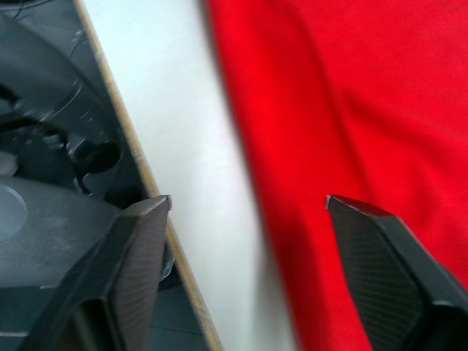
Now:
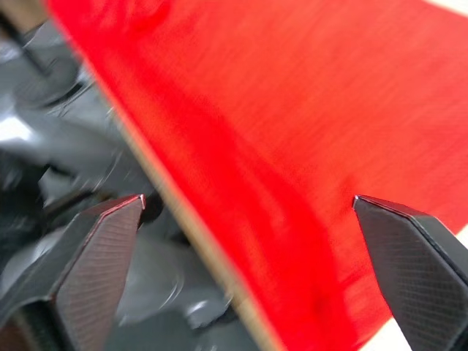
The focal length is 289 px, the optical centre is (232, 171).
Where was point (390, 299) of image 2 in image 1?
on the gripper
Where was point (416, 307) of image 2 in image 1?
on the gripper
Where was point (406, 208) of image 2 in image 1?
on the gripper
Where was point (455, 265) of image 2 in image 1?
on the gripper
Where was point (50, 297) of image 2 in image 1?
on the gripper
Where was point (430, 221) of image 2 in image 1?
on the gripper
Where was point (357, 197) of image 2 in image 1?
on the gripper
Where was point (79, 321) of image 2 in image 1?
on the gripper
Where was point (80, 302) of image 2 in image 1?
on the gripper
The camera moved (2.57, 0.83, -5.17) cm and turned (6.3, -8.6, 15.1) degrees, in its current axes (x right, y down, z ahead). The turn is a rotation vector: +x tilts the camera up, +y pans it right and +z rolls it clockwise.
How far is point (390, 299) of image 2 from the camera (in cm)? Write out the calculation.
Same point in image 1: it moves with the camera, so can't triangulate
Depth ≈ 8.1 cm
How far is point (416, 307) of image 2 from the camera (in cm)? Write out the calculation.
Same point in image 1: it moves with the camera, so can't triangulate
Depth ≈ 7.0 cm
